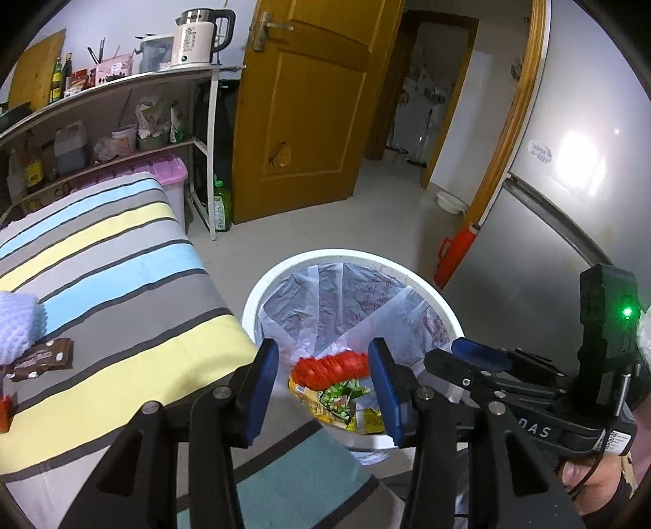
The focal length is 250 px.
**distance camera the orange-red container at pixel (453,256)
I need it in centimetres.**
96.3 cm

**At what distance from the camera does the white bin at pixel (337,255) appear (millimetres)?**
320 mm

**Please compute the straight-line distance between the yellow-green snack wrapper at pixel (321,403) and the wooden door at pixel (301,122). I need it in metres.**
1.110 m

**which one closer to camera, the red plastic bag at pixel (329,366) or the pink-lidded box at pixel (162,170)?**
the red plastic bag

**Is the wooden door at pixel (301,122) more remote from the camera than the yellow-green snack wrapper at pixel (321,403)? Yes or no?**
yes

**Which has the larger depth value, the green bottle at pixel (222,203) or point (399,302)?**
the green bottle at pixel (222,203)

